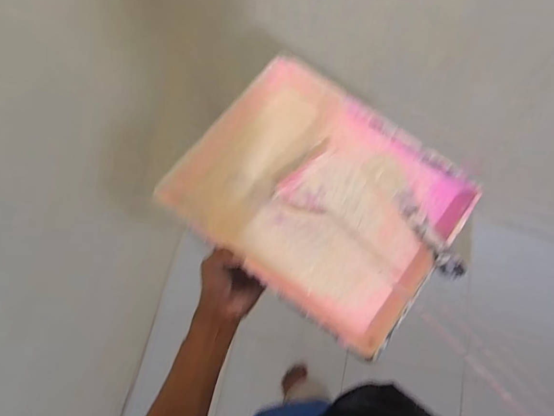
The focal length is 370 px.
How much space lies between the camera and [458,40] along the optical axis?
30.35 inches

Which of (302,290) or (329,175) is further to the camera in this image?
(329,175)

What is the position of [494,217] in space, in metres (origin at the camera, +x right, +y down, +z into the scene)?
(0.942, 0.042, 1.496)

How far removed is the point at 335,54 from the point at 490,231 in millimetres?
1105

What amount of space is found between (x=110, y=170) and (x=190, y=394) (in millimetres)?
755

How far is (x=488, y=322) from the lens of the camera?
1.574m

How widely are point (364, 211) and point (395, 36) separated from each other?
528 millimetres

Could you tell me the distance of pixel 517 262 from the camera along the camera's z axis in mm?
1470

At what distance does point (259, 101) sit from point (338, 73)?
1.646ft

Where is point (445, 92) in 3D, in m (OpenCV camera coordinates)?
(0.420, -0.288, 0.870)

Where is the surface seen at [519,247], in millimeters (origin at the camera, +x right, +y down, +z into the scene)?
(1030, 171, 1456)

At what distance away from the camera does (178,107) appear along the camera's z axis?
3.570ft

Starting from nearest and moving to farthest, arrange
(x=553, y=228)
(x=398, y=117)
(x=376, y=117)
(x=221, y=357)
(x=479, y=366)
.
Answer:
(x=479, y=366) < (x=221, y=357) < (x=376, y=117) < (x=398, y=117) < (x=553, y=228)

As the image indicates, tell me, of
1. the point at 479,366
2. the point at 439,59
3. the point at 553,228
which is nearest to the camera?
the point at 479,366

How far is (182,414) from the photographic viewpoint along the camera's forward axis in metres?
0.429

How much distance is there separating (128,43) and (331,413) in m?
0.943

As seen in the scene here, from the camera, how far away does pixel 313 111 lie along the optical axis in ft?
1.893

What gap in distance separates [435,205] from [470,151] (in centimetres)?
56.2

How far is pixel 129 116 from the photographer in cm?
105.7

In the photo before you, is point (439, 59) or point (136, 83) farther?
point (136, 83)

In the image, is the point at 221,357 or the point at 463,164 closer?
the point at 221,357

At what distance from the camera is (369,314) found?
0.462 meters

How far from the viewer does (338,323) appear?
46.1 centimetres
